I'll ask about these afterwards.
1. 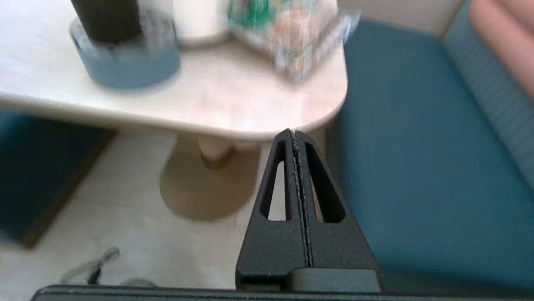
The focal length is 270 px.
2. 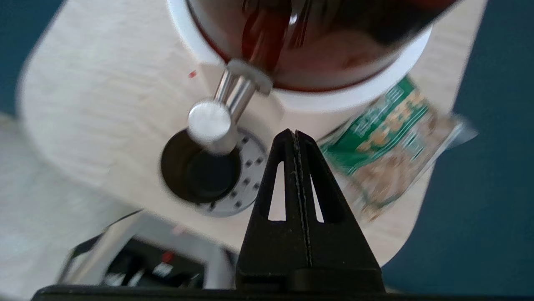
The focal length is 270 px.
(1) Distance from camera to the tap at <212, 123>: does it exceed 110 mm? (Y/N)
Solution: Y
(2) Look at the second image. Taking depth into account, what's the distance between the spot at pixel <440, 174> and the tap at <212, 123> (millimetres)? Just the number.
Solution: 735
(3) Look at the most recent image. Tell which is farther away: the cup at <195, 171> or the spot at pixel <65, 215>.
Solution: spot at pixel <65, 215>
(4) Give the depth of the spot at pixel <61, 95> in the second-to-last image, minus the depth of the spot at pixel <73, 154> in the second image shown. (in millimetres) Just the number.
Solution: -78
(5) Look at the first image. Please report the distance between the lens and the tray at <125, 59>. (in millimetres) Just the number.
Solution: 302
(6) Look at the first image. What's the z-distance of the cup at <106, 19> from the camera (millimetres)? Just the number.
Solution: 289
